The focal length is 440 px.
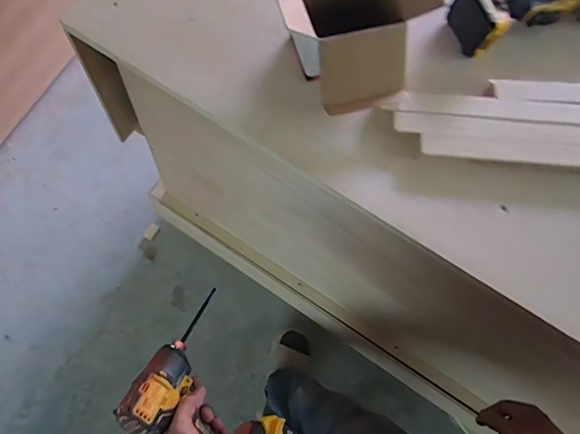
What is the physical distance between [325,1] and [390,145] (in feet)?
0.663

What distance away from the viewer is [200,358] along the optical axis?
1.307 meters

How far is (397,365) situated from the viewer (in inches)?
47.10

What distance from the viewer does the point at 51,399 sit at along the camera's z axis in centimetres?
123.7

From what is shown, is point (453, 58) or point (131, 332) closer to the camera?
point (453, 58)

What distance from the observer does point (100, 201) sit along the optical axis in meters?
1.427

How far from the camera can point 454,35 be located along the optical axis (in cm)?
69.2

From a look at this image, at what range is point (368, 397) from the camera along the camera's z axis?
130.2cm

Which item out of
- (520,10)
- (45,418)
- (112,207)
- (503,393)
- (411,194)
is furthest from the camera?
(112,207)

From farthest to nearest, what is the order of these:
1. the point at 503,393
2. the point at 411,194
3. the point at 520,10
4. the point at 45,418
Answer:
the point at 45,418, the point at 503,393, the point at 520,10, the point at 411,194

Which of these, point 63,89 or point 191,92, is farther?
point 63,89

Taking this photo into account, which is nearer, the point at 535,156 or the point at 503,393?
the point at 535,156

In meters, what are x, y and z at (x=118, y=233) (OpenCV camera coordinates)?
(-0.570, 0.057, 1.414)

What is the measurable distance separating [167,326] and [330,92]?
3.333ft

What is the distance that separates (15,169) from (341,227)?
1276 millimetres

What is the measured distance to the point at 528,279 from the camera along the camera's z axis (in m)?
0.582

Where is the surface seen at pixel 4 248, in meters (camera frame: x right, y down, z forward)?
(-0.916, 0.101, 1.328)

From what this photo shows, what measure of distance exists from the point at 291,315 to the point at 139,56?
897 millimetres

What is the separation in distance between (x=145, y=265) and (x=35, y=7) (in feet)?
2.988

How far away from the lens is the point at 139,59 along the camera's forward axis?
63.1 cm

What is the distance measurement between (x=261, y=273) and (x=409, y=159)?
0.719 m

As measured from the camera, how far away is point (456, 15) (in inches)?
26.50

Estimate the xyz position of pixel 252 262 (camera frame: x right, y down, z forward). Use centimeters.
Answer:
(-10.9, 13.2, 123.6)
